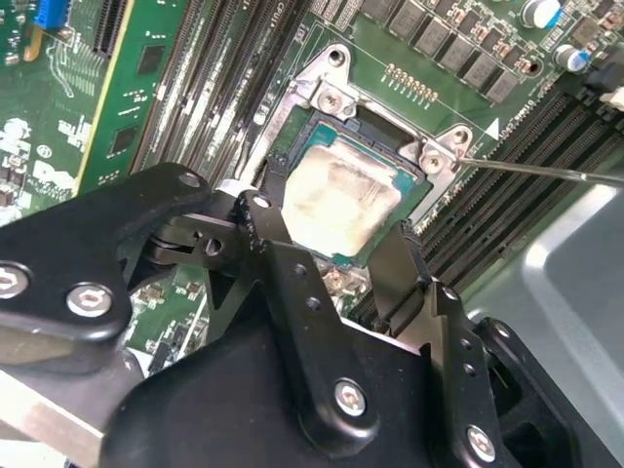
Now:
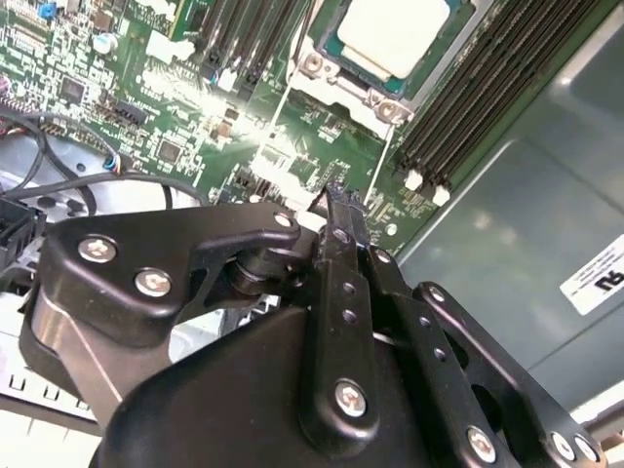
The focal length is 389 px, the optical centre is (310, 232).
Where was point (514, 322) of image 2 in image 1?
out of view
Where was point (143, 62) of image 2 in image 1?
hidden
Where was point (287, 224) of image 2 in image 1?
moved
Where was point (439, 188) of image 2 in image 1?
hidden
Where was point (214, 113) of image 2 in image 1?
hidden
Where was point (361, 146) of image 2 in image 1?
hidden
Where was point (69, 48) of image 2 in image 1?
out of view
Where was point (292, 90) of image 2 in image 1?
hidden
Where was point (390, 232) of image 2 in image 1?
hidden
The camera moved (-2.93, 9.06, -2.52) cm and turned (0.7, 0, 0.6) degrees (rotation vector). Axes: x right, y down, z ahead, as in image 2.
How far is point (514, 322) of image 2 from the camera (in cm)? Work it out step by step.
Same point in image 1: out of view, so can't triangulate
Depth by eye ≈ 16.3 cm
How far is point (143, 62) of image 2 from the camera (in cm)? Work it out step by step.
Same point in image 1: hidden, so can't triangulate
Depth by eye ≈ 20.1 cm
